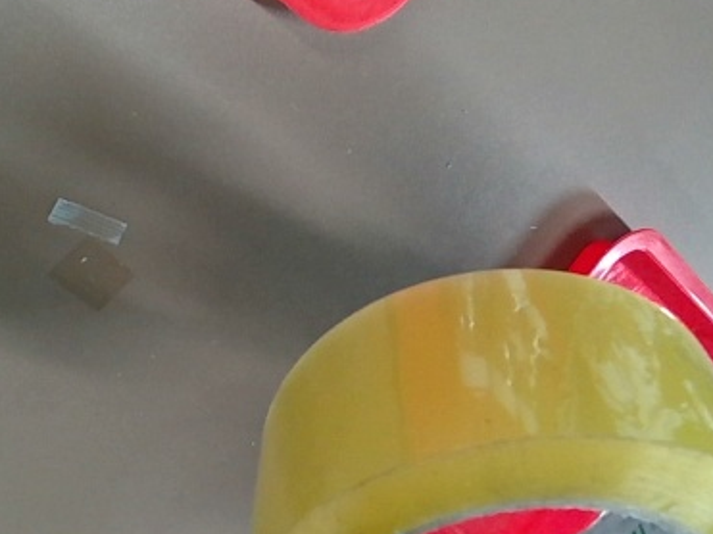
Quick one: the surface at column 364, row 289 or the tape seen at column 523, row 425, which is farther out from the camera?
surface at column 364, row 289

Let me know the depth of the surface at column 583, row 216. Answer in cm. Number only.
47.9

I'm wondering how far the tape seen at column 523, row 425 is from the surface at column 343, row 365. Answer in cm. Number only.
4.1

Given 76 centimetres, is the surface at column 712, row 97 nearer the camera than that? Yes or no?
yes

